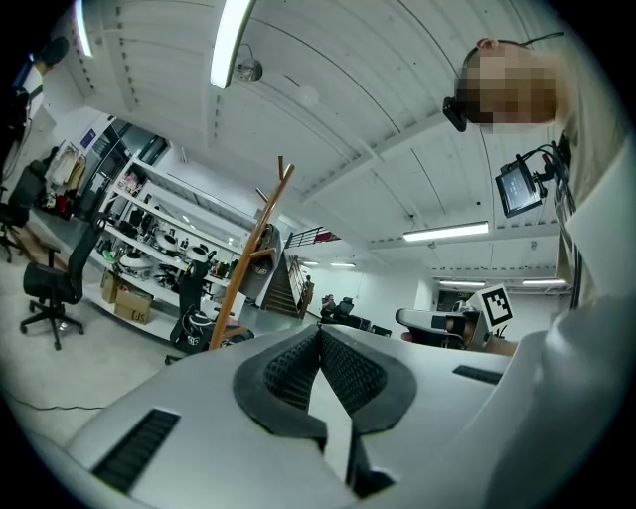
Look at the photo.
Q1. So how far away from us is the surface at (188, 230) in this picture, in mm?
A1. About 1410 mm.

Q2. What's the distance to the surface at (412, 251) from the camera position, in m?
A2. About 3.316 m.

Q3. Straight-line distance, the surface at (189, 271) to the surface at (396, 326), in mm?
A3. About 4347 mm.

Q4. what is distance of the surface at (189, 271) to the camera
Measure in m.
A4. About 1.154 m.

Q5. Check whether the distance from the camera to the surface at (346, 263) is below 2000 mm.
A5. No.

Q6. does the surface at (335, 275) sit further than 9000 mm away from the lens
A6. No.

